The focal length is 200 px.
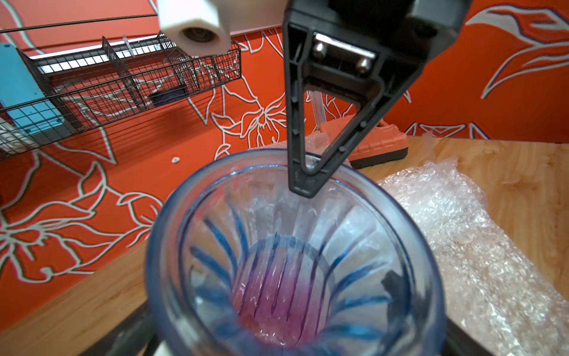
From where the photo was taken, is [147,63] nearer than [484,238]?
No

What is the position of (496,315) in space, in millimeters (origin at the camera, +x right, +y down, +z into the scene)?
(206, 132, 196)

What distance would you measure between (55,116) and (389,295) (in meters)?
0.483

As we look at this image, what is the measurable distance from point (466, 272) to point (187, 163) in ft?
2.051

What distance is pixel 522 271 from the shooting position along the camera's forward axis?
215 mm

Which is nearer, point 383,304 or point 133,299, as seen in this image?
point 383,304

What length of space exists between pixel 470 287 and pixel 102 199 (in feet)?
2.282

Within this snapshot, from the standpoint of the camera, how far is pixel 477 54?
1.488 ft

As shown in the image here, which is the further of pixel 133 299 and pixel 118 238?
pixel 118 238

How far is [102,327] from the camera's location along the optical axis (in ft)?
1.054

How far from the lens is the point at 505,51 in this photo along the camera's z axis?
422 mm

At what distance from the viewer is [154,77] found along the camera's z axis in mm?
493

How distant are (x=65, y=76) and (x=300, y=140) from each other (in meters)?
0.560

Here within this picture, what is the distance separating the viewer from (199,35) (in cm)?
11.1

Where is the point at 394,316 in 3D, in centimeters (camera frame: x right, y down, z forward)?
(4.0, 5.1, 7.5)

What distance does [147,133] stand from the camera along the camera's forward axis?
509 mm

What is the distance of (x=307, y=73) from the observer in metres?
0.095
